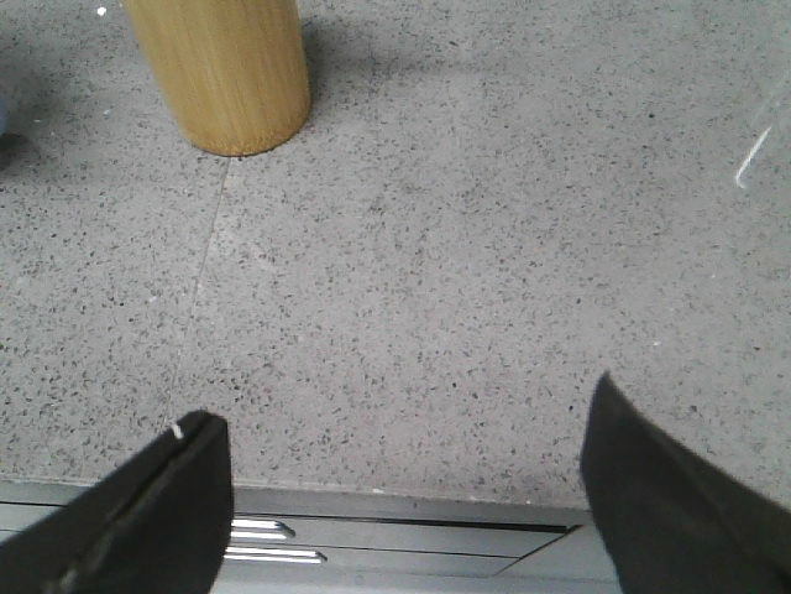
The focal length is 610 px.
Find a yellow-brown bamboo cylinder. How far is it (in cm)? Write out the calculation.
Location: (226, 58)
Edges: (156, 77), (307, 77)
Size in the image = 307 - 156 = 151 px
Physical size ≈ 7.6 cm
Distance = focal length · physical size / size in the image = 610 · 7.6 / 151 = 30.7 cm
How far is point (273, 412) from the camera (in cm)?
27.0
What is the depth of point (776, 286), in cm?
29.4
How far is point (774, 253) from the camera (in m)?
0.303
